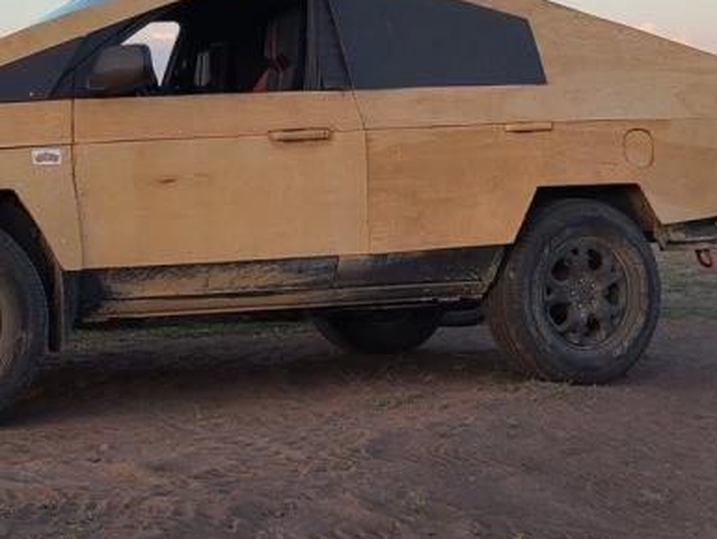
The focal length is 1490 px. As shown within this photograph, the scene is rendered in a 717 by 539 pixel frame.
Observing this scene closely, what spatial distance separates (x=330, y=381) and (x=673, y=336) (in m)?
3.35

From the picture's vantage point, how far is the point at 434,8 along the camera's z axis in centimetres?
755

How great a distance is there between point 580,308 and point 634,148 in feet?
2.97

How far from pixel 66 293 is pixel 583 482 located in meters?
2.49

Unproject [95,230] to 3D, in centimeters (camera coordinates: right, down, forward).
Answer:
(-119, -18, 679)

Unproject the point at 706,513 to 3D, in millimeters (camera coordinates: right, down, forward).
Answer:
(1339, 935, 5761)

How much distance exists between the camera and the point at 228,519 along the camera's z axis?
4970 millimetres

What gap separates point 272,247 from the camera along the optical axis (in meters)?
7.12

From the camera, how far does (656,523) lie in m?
5.57

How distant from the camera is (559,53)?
25.4 feet

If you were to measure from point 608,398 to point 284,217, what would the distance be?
1.83 m

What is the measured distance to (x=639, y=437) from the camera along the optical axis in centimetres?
663

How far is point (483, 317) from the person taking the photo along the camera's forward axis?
8.01 meters

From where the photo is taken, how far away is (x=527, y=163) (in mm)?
7606

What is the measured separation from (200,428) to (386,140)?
1733 millimetres

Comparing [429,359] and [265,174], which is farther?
[429,359]

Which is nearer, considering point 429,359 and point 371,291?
point 371,291

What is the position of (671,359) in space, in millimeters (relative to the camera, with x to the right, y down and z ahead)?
(1932, 549, 9197)

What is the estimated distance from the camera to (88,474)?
5.54 meters

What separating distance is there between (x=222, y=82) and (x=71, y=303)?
1.66 m

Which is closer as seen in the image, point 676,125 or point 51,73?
point 51,73
